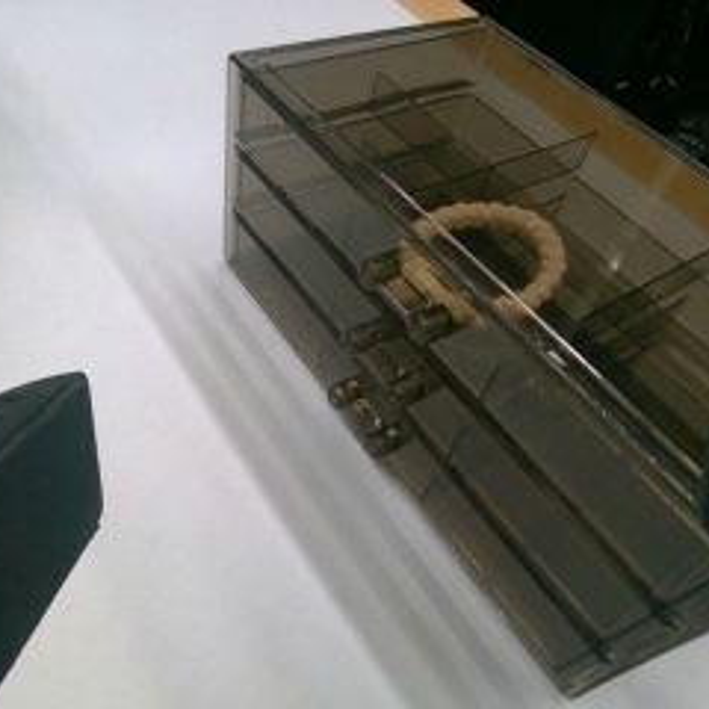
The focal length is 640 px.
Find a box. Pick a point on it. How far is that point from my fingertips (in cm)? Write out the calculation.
Where the fingertips would meet: at (395, 391), depth ≈ 11.2 cm
Box: at (530, 314), depth ≈ 17.3 cm
Forward = object depth − fingertip depth = 17.3 − 11.2 = 6.1 cm
Right of the fingertips ≈ 4.1 cm
Down from the fingertips ≈ -1.7 cm
Total distance = √(forward² + right² + down²) = √(6.1² + 4.1² + (-1.7)²) = 7.5 cm
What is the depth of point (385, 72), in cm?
27.5
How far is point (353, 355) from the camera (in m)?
0.233
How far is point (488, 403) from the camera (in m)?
0.189
